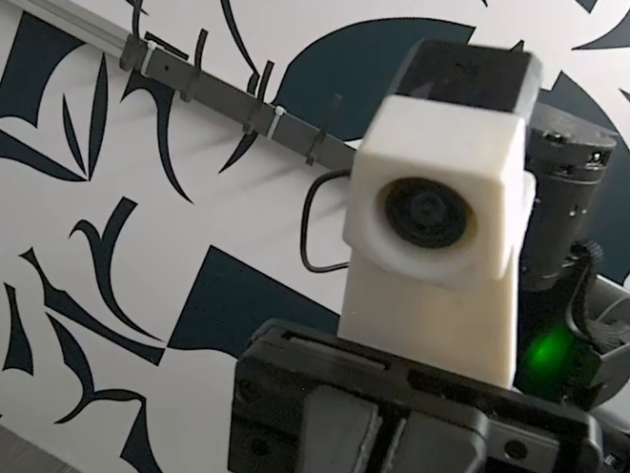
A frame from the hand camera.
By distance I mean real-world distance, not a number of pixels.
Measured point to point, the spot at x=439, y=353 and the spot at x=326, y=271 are 55 cm apart.
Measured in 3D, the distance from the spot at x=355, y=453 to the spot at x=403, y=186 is 6 cm.
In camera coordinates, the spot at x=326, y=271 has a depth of 74 cm.
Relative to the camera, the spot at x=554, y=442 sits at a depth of 17 cm.
